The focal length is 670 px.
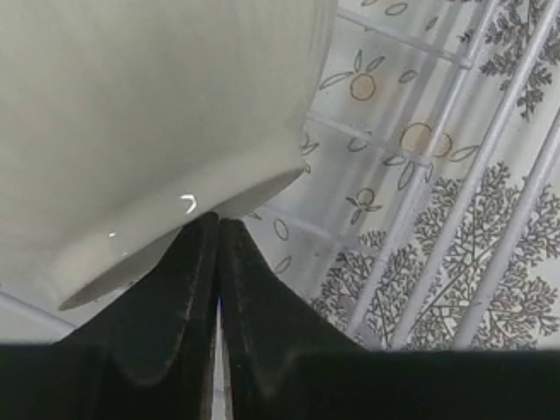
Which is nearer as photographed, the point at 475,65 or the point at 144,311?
the point at 144,311

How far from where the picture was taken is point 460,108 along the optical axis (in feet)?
0.713

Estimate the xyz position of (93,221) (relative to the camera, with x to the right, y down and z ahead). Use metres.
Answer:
(-0.031, 0.002, 0.110)

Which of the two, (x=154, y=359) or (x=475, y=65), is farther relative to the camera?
(x=475, y=65)

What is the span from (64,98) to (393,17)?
0.472 ft

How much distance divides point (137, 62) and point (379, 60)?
0.132m

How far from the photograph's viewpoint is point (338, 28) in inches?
8.43

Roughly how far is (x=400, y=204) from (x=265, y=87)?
0.117 meters

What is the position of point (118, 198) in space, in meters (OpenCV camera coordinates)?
(-0.027, -0.002, 0.110)

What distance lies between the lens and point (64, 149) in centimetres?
9.9

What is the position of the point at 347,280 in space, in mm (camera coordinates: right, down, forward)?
(22, 23, 227)

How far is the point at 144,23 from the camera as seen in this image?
9.5 cm

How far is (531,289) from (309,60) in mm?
140

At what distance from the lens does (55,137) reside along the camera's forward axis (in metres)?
0.097

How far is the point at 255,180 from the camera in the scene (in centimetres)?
12.1

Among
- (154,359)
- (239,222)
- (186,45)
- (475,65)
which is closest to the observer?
(154,359)

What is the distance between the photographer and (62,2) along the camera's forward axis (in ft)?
0.291

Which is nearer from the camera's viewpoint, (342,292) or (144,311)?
(144,311)

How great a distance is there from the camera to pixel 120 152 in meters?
0.104

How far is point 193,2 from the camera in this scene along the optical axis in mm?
99

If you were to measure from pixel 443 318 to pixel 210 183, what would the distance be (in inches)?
5.29

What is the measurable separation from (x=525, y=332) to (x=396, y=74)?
0.308 feet

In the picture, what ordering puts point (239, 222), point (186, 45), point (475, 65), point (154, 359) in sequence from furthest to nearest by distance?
1. point (475, 65)
2. point (239, 222)
3. point (186, 45)
4. point (154, 359)
